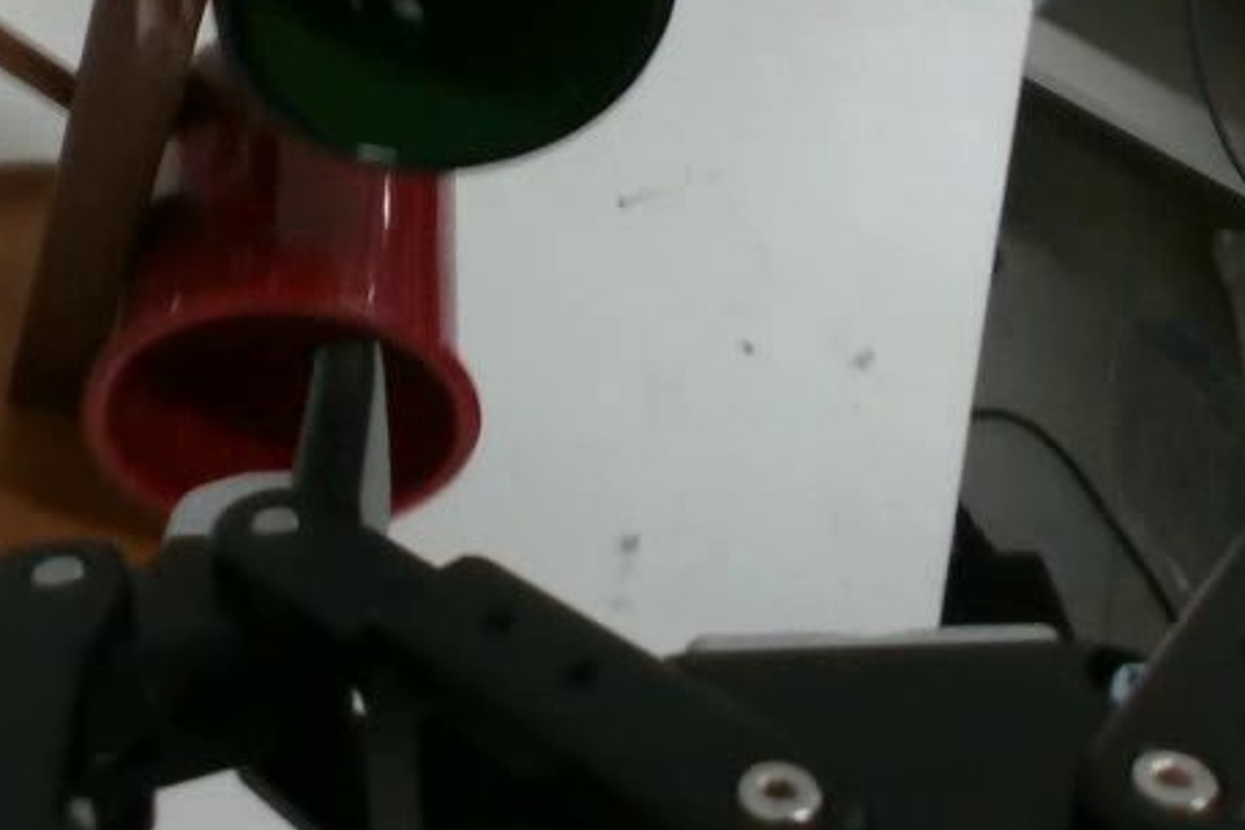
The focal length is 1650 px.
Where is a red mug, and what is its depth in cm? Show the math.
Pixel: (288, 247)
Endpoints: (138, 266), (469, 384)
Size in the image = sqrt((469 - 138)**2 + (384 - 266)**2) = 351 px
Physical size ~ 8.6 cm
Distance = focal length * physical size / size in the image = 1650 * 8.6 / 351 = 40.4 cm
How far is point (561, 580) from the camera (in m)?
0.517
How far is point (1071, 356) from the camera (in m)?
1.411
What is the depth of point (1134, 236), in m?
1.528
